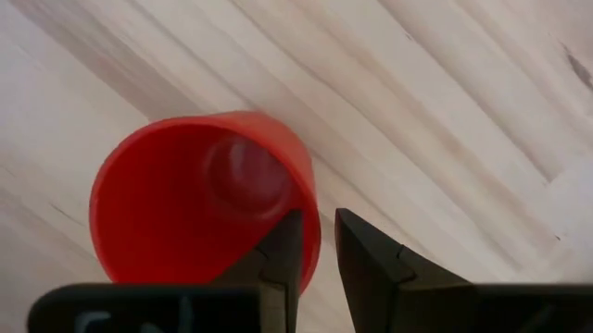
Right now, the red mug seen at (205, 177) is 0.10 m from the gripper tips.
